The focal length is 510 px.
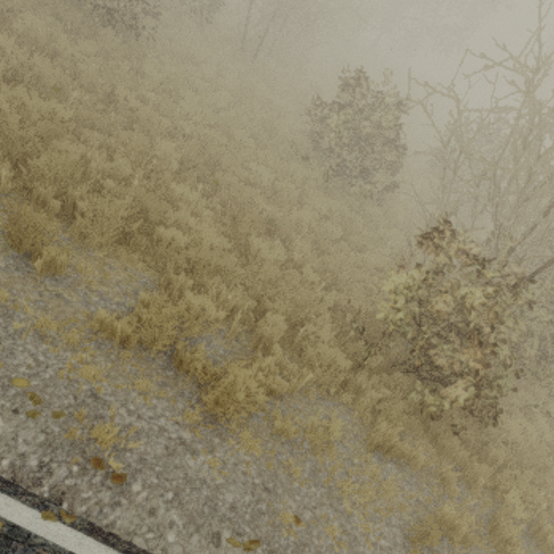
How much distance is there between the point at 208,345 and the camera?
6439 millimetres

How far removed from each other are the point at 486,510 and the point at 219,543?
13.8 ft

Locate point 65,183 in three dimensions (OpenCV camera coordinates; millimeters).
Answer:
(-2854, -1216, 7271)

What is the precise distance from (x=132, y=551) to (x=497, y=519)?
4850 millimetres

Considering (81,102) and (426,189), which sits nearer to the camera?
(81,102)

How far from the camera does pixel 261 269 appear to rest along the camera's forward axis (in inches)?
330

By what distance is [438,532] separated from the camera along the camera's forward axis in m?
5.27

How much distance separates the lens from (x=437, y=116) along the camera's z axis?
3162 cm

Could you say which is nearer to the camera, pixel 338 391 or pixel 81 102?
pixel 338 391

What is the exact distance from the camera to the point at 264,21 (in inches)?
695

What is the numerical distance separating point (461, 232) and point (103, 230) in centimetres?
493

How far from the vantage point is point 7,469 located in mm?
4009

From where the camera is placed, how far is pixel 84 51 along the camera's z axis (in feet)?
37.5

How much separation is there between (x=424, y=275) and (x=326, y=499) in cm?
323

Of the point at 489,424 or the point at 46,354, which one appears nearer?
the point at 46,354

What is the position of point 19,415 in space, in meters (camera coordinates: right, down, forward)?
(-2.28, 1.25, 4.48)

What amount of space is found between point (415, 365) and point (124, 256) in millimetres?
4450

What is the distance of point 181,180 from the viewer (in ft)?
32.6

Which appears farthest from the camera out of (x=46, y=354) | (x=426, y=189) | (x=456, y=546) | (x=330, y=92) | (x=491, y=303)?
(x=330, y=92)

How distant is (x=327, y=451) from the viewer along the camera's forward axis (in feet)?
19.5

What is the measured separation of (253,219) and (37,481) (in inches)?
230

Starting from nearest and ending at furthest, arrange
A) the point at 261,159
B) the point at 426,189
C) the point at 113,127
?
the point at 113,127, the point at 261,159, the point at 426,189
